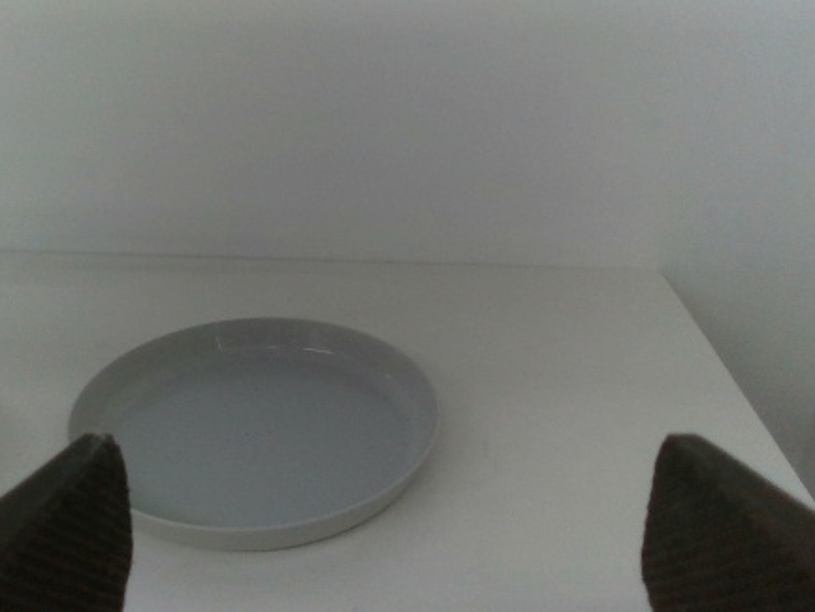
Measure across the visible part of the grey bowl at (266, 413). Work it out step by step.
Physical size: about 18.3 cm
Opposite edges: (70, 434), (433, 434)
Size in the image = 433 - 70 = 363 px
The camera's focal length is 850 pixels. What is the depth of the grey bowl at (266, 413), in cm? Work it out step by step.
Depth = focal length * physical size / size in the image = 850 * 18.3 / 363 = 42.9 cm
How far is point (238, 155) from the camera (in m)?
0.625
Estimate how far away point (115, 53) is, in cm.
59.8
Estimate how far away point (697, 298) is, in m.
0.655
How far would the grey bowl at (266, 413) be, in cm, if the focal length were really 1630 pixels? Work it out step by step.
Depth = focal length * physical size / size in the image = 1630 * 18.3 / 363 = 82.2 cm
